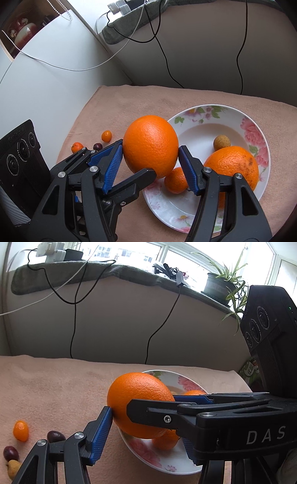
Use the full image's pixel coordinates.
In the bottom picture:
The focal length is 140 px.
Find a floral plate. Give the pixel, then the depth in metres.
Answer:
(169,466), 0.119 metres

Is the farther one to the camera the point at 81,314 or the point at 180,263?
the point at 180,263

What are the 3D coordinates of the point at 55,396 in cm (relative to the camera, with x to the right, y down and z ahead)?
(-14.2, 4.8, 16.8)

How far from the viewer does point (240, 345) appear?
1.926ft

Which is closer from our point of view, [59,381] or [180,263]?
[59,381]

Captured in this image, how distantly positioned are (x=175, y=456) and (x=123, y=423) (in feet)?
0.308

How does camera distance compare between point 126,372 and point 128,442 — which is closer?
point 128,442

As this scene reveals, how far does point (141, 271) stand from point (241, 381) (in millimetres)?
477

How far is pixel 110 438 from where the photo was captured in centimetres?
15.2

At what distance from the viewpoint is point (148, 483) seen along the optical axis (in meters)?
0.116

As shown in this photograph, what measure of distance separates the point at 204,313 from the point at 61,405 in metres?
0.476

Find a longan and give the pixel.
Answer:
(13, 468)

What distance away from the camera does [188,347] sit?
49.2 centimetres

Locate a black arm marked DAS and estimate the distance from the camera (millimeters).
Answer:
[235, 421], 42 millimeters

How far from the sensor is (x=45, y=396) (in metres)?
0.159

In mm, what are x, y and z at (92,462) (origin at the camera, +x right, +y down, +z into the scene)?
(-31, 55, 56)

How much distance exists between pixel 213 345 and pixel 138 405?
0.528 meters

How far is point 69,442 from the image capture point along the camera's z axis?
61mm

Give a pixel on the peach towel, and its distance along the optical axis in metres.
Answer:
[47,385], 0.175 metres

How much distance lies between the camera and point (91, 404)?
0.182m

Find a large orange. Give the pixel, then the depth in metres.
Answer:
(136, 387), 0.120 metres

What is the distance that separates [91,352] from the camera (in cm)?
38.7
